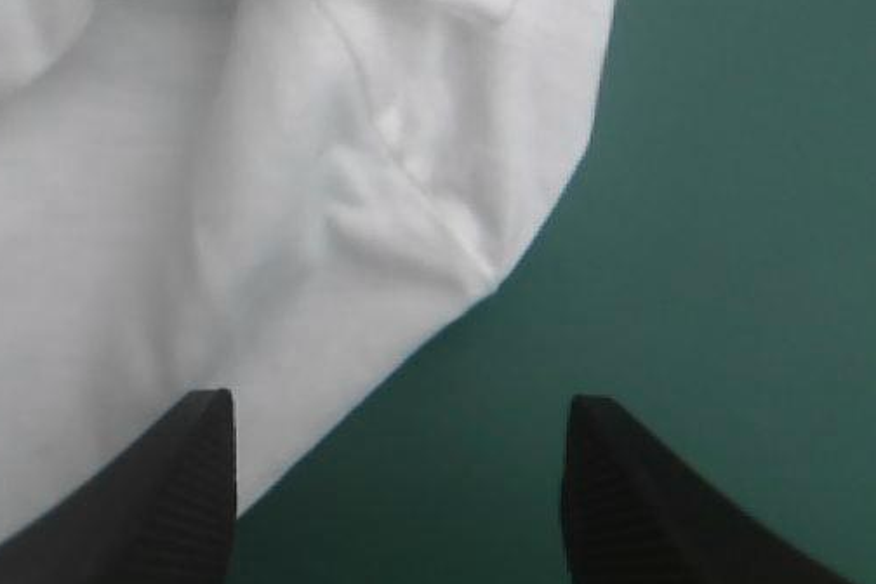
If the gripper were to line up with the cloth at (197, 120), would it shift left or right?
Left
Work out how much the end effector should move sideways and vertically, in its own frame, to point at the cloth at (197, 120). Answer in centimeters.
3.6 cm to the left, 3.7 cm up
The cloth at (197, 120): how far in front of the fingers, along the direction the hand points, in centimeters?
4.7 cm
